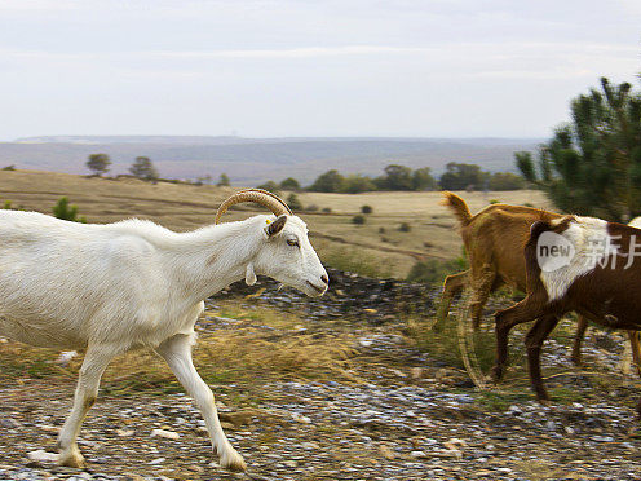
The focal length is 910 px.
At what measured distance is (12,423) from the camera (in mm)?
6924

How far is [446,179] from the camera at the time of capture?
158 ft

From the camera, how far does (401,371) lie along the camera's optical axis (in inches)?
366

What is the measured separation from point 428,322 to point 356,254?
6.17 meters

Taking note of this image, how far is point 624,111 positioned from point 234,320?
270 inches

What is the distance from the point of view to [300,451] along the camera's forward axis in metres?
6.69

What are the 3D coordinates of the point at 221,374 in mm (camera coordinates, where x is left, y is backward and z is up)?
(934, -8565, -1264)

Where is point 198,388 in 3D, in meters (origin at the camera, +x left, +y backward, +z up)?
(0.82, -6.08, -0.99)

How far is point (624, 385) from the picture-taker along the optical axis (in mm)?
9102

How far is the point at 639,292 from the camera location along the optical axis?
7.84 meters

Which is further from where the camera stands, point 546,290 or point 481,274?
point 481,274

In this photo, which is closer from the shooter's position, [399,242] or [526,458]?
[526,458]

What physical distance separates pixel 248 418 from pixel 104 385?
1696mm

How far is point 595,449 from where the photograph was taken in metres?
7.23

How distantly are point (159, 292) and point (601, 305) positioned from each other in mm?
4055

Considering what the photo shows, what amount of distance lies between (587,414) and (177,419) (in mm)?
3579

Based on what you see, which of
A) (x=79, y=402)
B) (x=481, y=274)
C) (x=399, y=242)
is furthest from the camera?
(x=399, y=242)

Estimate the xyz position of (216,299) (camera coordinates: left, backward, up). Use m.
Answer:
(1.52, -13.22, -0.86)

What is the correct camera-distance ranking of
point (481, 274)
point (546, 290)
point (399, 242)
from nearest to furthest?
point (546, 290)
point (481, 274)
point (399, 242)

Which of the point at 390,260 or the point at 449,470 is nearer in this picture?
the point at 449,470

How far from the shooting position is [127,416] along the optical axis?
7.26 metres

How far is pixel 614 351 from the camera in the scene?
10.6 m

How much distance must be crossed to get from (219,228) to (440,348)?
4062mm
